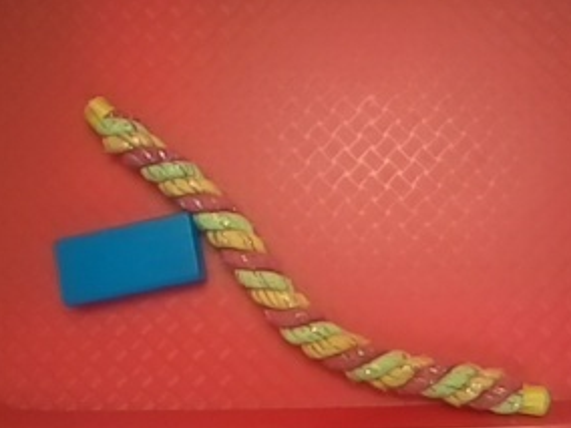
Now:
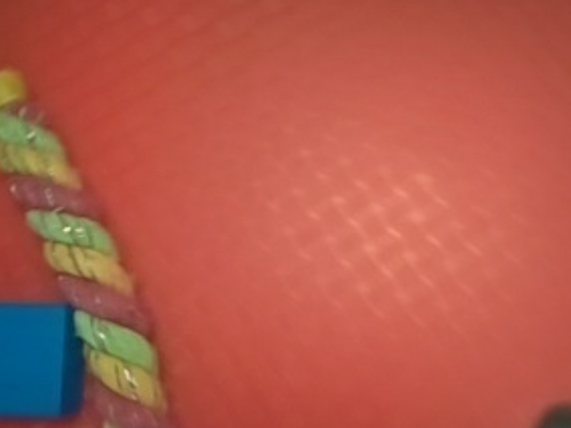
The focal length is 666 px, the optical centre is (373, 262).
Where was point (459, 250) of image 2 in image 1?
[404, 136]
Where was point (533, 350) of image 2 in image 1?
[464, 188]
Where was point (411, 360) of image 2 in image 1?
[389, 211]
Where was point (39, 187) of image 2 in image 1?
[140, 153]
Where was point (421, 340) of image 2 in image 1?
[392, 197]
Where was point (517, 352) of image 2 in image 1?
[454, 191]
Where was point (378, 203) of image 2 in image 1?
[347, 120]
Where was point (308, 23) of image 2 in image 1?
[276, 15]
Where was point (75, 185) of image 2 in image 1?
[161, 146]
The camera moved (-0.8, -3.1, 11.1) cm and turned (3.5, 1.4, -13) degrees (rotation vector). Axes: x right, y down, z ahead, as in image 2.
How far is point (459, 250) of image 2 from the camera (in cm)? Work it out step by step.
In image 1: (404, 136)
Lens distortion: small
Without the rotation = (404, 136) rotated by (-3.5, -1.4, 13) degrees = (410, 186)
Disparity in y = 186 - 250 = -64 px
Pixels from centre = 186 - 262 = -76 px
Depth = (focal length * move down - pixels from centre * move ahead) / disparity = (666 * (-3.1) - (-76) * 11.1) / (-64) = (-2064.6 - (-843.6)) / (-64) = -1221 / (-64) = 19.1 cm
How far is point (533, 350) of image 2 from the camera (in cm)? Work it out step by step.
In image 1: (464, 188)
Lens distortion: small
Without the rotation = (464, 188) rotated by (-3.5, -1.4, 13) degrees = (457, 249)
Disparity in y = 249 - 350 = -101 px
Pixels from centre = 249 - 262 = -13 px
Depth = (focal length * move down - pixels from centre * move ahead) / disparity = (666 * (-3.1) - (-13) * 11.1) / (-101) = (-2064.6 - (-144.3)) / (-101) = -1920.3 / (-101) = 19.0 cm
